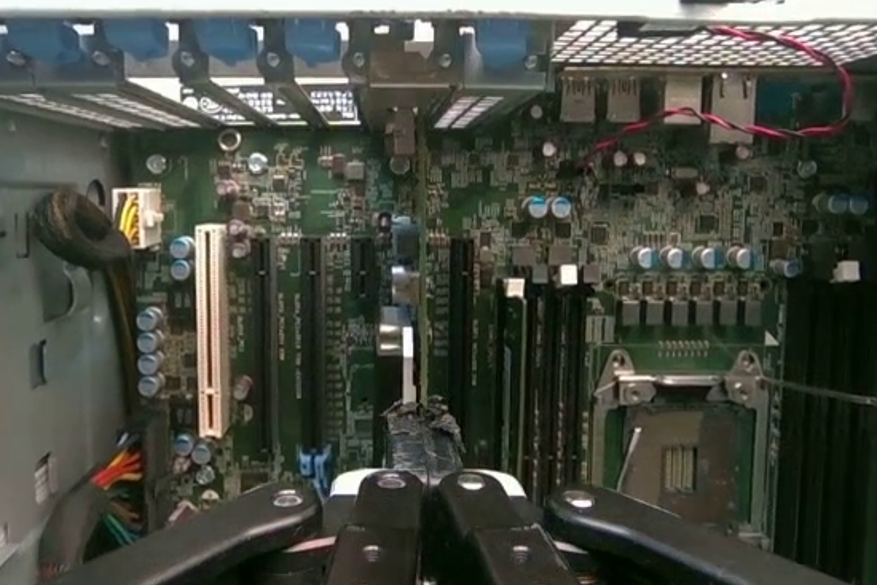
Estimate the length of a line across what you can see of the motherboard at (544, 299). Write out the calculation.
Actual span ≈ 27.5 cm
Edges: (138, 271), (787, 317)
Span in pixels = √((787 − 138)² + (317 − 271)²) = 651 px
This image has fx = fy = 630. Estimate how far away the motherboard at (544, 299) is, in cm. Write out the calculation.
Distance from the camera = focal length × actual span ÷ span in pixels = 630 × 27.5 ÷ 651 = 26.6 cm
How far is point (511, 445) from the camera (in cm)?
26.4
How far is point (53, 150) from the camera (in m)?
0.21
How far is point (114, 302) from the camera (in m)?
0.25
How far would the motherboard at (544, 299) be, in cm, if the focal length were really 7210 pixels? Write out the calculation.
Distance from the camera = focal length × actual span ÷ span in pixels = 7210 × 27.5 ÷ 651 = 304.6 cm
